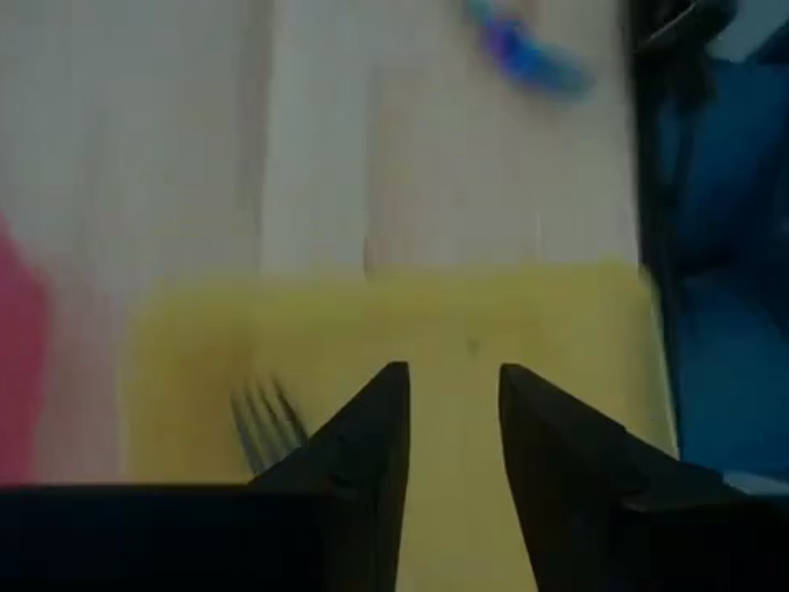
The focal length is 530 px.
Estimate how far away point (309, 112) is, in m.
0.25
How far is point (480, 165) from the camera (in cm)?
27.5
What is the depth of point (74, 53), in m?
0.23
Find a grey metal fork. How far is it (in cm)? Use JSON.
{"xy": [273, 434], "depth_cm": 22.5}
